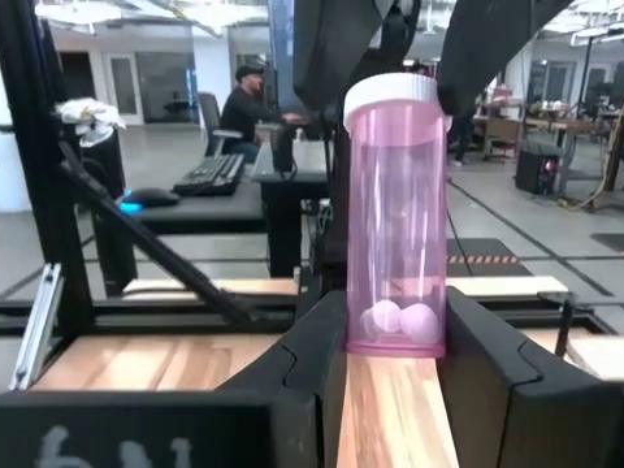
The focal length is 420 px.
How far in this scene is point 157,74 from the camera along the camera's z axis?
4574 millimetres

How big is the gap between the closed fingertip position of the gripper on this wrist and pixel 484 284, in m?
0.671

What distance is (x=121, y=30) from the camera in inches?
176.27

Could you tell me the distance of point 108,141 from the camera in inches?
68.24

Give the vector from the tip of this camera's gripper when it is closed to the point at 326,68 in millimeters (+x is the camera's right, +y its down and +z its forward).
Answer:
(-15, -64, 6)

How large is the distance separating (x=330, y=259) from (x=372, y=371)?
0.483 feet

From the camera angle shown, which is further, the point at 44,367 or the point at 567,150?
the point at 567,150

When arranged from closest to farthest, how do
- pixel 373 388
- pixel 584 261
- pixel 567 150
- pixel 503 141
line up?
pixel 373 388
pixel 584 261
pixel 567 150
pixel 503 141

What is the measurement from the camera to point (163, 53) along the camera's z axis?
4.489m

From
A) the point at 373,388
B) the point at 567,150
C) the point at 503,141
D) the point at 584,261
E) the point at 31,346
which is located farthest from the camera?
the point at 503,141

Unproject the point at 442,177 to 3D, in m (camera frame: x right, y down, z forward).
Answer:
(0.030, -0.013, 0.094)

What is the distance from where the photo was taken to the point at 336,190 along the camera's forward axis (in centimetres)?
48.6

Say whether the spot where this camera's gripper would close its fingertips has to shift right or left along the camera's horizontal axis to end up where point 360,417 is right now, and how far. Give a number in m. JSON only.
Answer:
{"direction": "right", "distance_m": 0.033}

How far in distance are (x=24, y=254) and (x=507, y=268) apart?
337.8 centimetres

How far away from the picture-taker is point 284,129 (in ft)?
3.025

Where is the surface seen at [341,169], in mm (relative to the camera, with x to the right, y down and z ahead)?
(33, -70, 459)

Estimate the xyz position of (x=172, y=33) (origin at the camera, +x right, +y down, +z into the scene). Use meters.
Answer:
(-1.415, -2.050, 4.398)

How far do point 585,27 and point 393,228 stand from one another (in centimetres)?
560.0

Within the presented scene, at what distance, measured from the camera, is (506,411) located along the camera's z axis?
0.062 m

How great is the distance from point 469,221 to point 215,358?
3.527 meters

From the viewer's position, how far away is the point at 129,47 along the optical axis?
4512mm

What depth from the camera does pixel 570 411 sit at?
0.047 m

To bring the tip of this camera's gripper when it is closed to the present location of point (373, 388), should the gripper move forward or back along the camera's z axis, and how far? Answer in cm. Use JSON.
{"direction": "forward", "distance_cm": 37.6}

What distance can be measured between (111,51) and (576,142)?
16.889 feet

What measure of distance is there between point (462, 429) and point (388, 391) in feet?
1.393

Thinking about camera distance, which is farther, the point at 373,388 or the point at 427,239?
the point at 373,388

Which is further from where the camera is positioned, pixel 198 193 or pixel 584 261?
pixel 584 261
